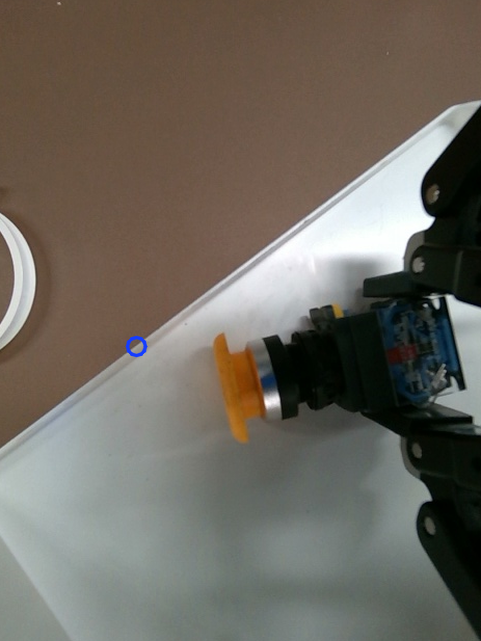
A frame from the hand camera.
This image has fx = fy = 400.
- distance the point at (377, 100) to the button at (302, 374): 35.7 centimeters
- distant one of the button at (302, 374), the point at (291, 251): the point at (291, 251)
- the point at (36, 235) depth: 37.8 centimeters
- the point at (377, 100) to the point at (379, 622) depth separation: 21.7 centimeters
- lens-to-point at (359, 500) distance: 16.8 centimeters
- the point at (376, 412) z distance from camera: 14.4 centimeters
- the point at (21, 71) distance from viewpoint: 38.6 centimeters
